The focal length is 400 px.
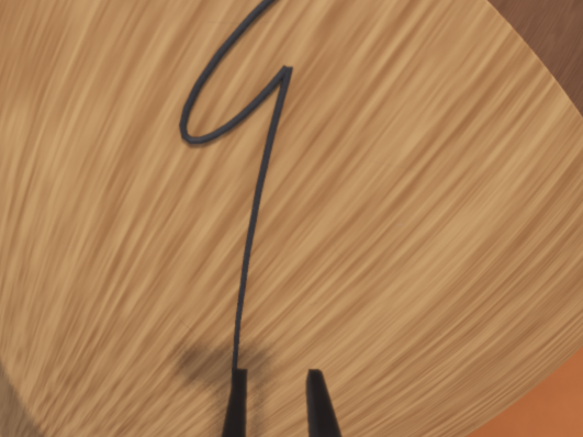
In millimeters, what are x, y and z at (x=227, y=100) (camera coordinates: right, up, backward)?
(-31, 58, -189)

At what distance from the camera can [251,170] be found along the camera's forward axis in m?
0.21

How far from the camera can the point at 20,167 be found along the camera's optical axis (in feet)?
0.64

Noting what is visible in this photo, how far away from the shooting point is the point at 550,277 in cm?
27.5

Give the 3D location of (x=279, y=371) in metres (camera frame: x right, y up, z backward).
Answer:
(-0.008, -0.122, -0.301)

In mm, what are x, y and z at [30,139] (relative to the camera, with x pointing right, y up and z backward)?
(-147, 44, -187)

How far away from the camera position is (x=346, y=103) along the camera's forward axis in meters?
0.19

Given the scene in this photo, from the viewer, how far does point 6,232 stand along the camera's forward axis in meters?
0.22

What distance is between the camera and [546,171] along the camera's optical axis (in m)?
0.22

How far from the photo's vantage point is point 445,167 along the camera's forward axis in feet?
0.71

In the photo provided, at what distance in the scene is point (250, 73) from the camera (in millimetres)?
182

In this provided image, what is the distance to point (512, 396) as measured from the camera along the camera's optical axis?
37.0 cm
